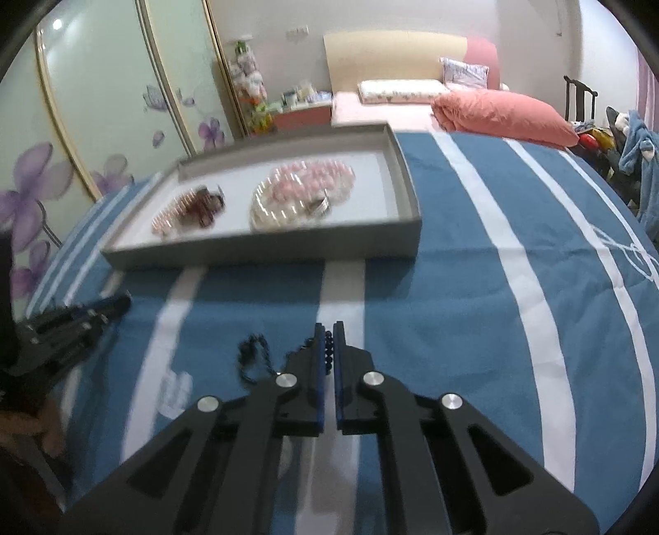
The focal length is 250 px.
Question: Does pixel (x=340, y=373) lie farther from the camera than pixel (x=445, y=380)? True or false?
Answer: false

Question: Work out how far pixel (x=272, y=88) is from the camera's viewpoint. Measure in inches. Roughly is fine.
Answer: 68 inches

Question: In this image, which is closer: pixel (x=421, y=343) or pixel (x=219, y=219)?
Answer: pixel (x=421, y=343)

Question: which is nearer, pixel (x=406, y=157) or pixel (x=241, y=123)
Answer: pixel (x=406, y=157)

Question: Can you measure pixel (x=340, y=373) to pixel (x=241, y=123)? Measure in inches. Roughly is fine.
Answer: 97 inches

